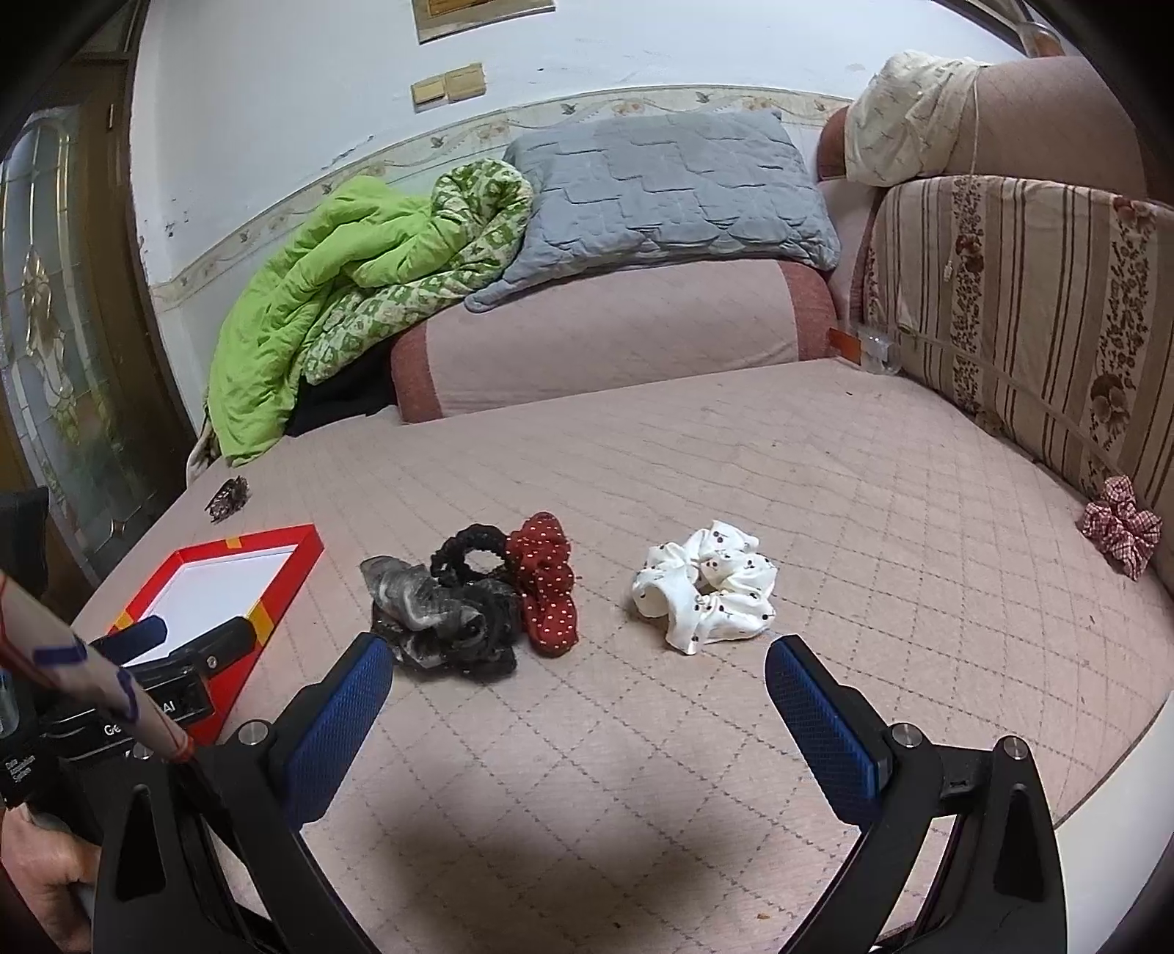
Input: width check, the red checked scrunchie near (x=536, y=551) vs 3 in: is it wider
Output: No
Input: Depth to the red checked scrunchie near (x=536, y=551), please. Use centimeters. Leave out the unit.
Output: 26.3
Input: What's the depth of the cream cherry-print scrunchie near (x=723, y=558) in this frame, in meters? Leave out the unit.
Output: 0.259
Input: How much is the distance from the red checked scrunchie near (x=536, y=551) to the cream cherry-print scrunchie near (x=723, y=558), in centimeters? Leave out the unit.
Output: 11.2
